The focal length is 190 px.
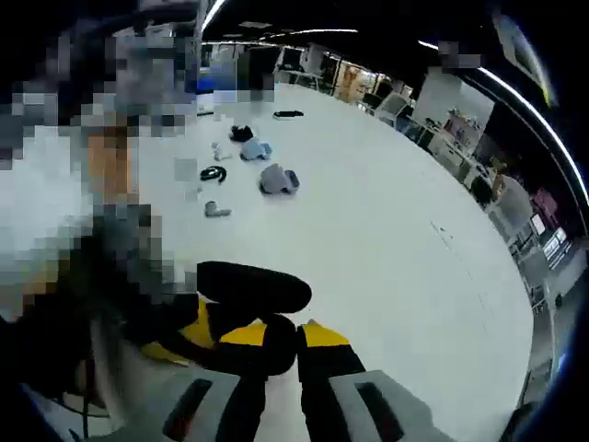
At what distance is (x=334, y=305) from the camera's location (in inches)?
7.55

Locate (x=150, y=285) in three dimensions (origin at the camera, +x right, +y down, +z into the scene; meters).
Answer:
(-0.077, 0.030, 0.087)

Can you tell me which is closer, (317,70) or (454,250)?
(454,250)

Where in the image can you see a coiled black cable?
(213, 173)

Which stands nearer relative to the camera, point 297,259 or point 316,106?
point 297,259

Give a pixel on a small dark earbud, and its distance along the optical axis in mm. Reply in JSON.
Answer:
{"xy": [280, 350], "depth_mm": 100}

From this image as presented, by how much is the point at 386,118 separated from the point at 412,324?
7.919ft

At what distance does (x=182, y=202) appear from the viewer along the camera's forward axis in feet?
0.81

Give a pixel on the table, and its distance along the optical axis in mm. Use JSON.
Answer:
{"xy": [396, 267], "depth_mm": 238}

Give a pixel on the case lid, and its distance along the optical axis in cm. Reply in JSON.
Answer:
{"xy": [253, 285], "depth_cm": 12.2}

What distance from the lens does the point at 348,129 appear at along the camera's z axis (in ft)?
1.95

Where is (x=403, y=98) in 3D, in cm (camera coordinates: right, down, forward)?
(136.5, -157.2, 156.8)

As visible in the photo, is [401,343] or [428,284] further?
[428,284]

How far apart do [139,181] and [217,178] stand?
0.489 feet

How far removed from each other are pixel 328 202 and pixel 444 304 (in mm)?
254

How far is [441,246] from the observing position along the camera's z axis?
0.29m

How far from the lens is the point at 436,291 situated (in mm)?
223

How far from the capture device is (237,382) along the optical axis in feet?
0.17

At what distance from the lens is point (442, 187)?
19.04 inches

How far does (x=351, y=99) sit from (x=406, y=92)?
5.139 feet

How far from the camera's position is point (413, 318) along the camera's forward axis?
0.19 metres
